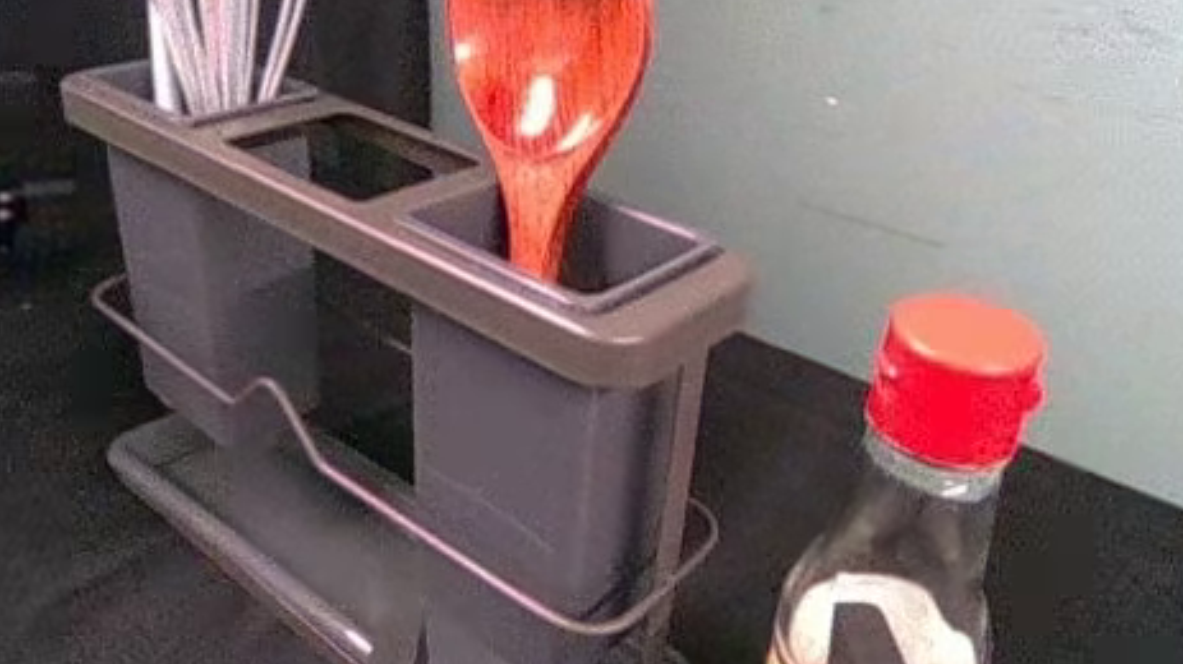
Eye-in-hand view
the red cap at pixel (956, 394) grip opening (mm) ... 30
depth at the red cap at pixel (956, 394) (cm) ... 18.3
